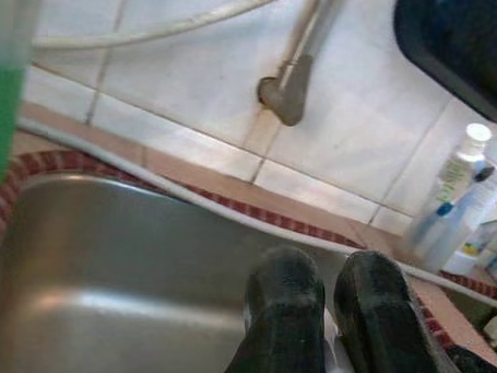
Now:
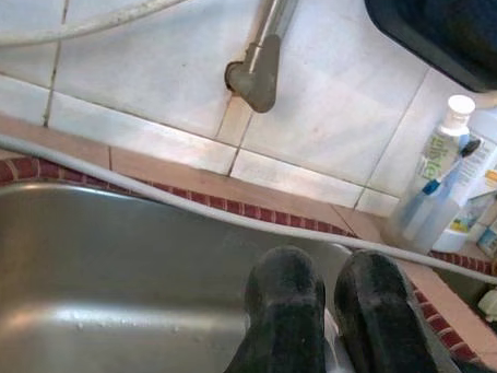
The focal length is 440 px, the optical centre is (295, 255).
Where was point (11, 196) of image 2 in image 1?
[55, 184]
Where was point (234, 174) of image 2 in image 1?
[257, 182]
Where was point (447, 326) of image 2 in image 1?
[451, 342]
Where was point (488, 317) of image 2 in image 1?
[493, 342]
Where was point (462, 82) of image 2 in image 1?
[481, 112]
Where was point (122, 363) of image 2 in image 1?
[138, 352]
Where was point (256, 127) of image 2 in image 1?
[282, 139]
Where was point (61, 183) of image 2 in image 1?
[99, 176]
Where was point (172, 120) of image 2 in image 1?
[204, 127]
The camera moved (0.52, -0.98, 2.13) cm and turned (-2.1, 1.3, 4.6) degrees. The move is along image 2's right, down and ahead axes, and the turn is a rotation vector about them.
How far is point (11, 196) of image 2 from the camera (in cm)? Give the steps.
In image 1: (55, 184)
Lens distortion: small
Without the rotation = (55, 184) rotated by (2.1, -1.3, -4.6) degrees = (35, 187)
Shift in x = 35 - 11 = 24 px
Pixels from centre = 35 - 295 = -260 px
Depth = (focal length · move right - pixels from centre · move ahead) / shift = (440 · 0.52 - (-260) · 2.13) / 24 = (228.8 - (-553.8)) / 24 = 782.6 / 24 = 32.6 cm
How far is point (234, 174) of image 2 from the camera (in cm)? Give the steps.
In image 1: (257, 182)
Lens distortion: small
Without the rotation = (257, 182) rotated by (2.1, -1.3, -4.6) degrees = (240, 169)
Shift in x = 240 - 234 = 6 px, too small to triangulate
Estimated depth ≈ 51.4 cm
